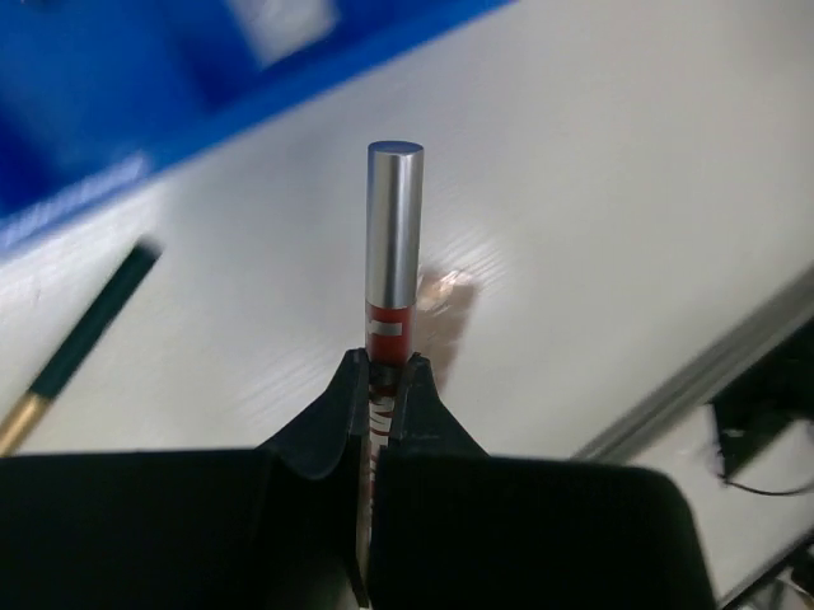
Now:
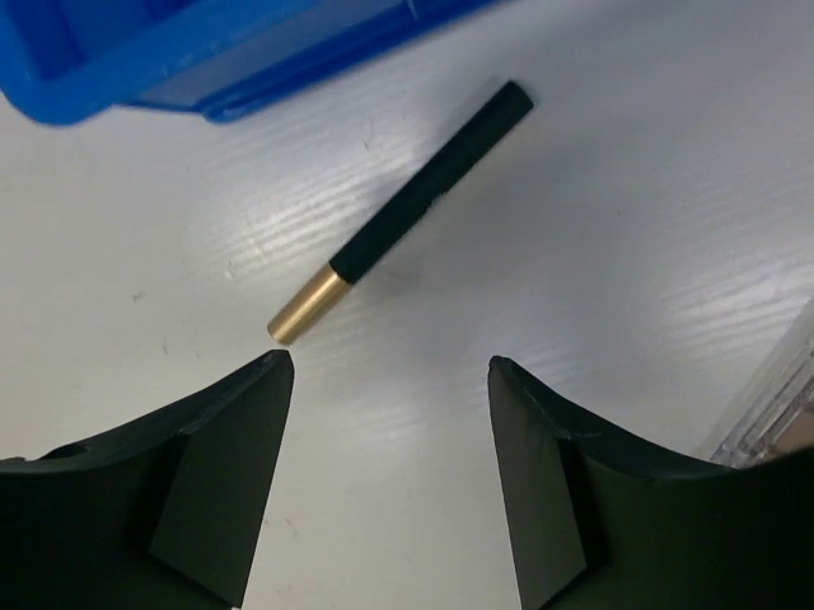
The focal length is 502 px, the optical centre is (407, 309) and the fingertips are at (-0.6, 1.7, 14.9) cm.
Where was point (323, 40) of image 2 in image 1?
out of view
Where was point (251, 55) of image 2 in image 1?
out of view
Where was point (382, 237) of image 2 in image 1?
[68, 363]
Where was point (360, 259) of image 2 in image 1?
[56, 381]
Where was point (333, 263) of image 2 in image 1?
[33, 388]
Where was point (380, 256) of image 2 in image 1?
[69, 377]
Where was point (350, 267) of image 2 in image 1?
[47, 390]
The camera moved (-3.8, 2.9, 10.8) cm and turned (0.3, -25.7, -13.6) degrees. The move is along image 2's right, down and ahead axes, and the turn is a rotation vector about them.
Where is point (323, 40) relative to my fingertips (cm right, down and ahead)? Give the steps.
Same point in image 1: out of view, so can't triangulate
Depth ≈ 16.4 cm
Right of the camera = (x - centre x) · depth / focal length = (323 - 407) · 16.4 / 502 = -2.7 cm
Down from the camera = (y - centre y) · depth / focal length = (40 - 309) · 16.4 / 502 = -8.8 cm
Offset = (right, down, depth) - fingertips = (-2.7, -8.8, 16.4) - (-0.6, 1.7, 14.9) = (-2.1, -10.5, 1.5) cm
Is that point where the fingertips would close? no
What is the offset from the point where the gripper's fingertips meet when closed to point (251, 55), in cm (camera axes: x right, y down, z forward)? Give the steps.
Same point in image 1: out of view, so can't triangulate
Depth ≈ 14.6 cm
Right of the camera = (x - centre x) · depth / focal length = (251 - 407) · 14.6 / 502 = -4.5 cm
Down from the camera = (y - centre y) · depth / focal length = (55 - 309) · 14.6 / 502 = -7.4 cm
Offset = (right, down, depth) - fingertips = (-4.5, -7.4, 14.6) - (-0.6, 1.7, 14.9) = (-3.9, -9.1, -0.3) cm
Is that point where the fingertips would close? no
